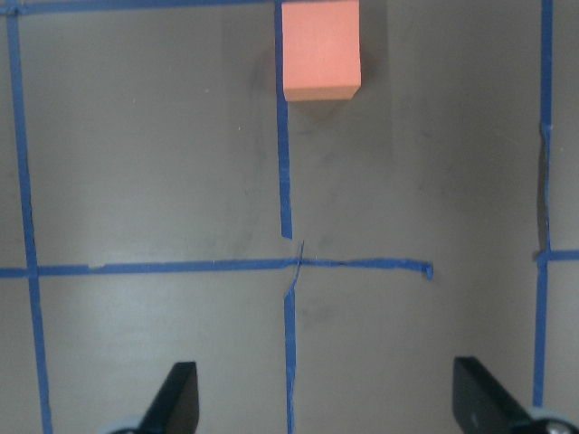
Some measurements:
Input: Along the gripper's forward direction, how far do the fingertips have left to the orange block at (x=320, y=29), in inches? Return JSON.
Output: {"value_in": 7.0}
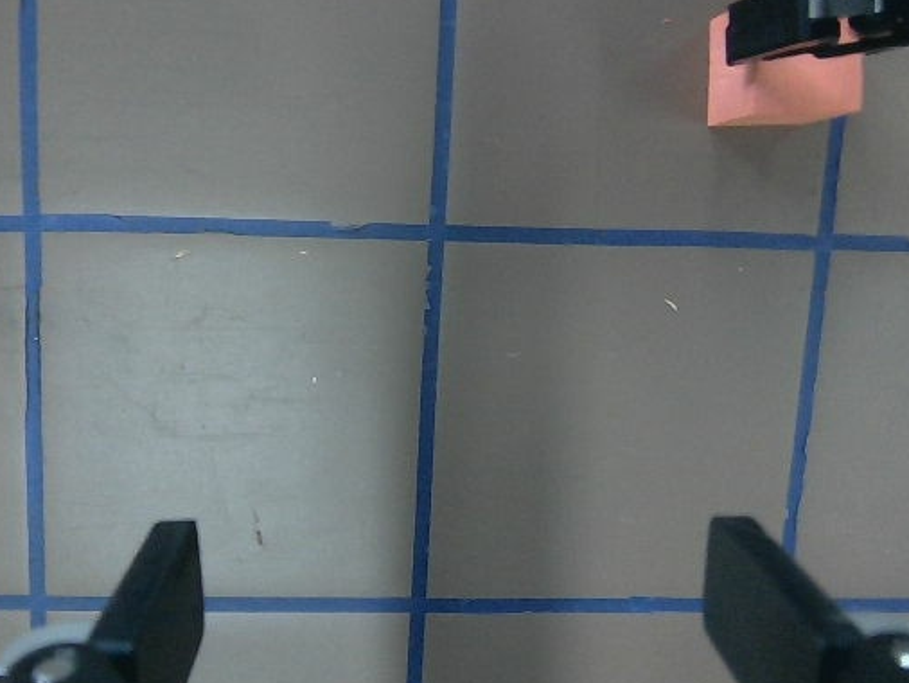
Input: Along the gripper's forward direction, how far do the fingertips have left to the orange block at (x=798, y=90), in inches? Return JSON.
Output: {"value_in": 12.5}
